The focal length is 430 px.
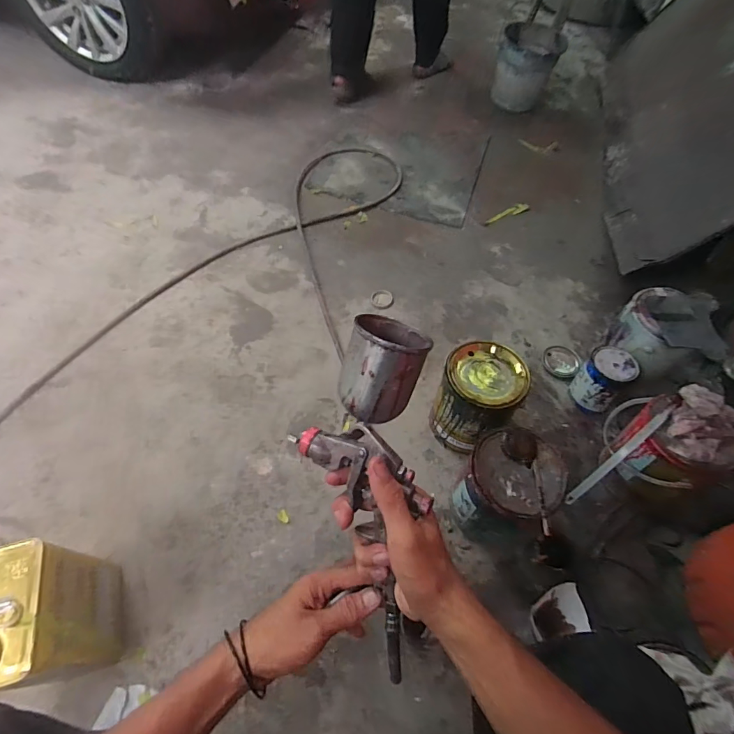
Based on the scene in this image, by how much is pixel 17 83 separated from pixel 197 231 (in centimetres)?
121.4

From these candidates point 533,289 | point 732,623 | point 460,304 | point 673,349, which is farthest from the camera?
point 533,289

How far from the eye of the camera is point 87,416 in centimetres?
94.9

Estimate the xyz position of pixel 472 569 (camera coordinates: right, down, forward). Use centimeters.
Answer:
(20.3, 39.2, 82.3)

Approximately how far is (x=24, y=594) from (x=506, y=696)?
0.608 m

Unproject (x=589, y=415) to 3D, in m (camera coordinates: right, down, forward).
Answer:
(0.537, 0.117, 1.025)

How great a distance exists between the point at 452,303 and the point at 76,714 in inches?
45.17

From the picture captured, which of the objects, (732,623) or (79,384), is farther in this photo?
(79,384)

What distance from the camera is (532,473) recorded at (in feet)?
2.381

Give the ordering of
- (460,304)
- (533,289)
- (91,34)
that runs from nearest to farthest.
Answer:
(460,304), (533,289), (91,34)

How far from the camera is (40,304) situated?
1133 millimetres

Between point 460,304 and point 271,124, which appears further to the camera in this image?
point 271,124

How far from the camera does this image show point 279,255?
1277mm

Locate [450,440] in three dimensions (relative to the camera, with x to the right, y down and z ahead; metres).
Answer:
(0.181, 0.160, 0.926)

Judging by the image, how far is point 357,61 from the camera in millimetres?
1734

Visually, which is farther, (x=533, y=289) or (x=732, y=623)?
(x=533, y=289)

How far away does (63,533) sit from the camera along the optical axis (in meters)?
0.831

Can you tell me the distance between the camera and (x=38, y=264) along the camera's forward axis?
123.0 cm

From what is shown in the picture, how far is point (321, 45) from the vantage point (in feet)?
7.174

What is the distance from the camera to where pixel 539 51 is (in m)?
1.809

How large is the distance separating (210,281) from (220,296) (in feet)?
0.209

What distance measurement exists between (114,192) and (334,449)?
1448 mm

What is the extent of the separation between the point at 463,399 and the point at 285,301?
23.66 inches
